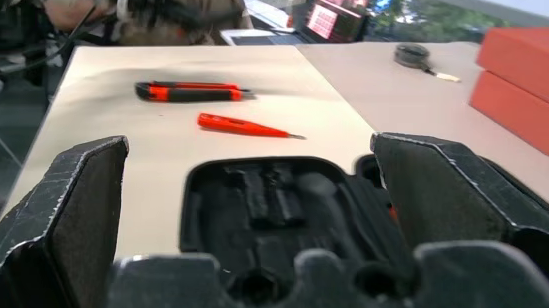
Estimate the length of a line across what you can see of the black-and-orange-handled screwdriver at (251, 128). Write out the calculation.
True size ≈ 12.3 cm
Edges: (198, 119), (305, 138)
Apparent size = √((305 - 198)² + (138 - 119)²) = 109 px
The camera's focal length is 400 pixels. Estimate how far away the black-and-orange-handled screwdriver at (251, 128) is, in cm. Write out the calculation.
Distance = focal length · true size / apparent size = 400 · 12.3 / 109 = 45.1 cm
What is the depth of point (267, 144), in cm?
43.1
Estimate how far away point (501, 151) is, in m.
0.451
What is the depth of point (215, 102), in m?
0.511
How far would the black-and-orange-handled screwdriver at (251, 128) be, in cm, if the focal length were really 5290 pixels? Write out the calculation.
Distance = focal length · true size / apparent size = 5290 · 12.3 / 109 = 596.9 cm
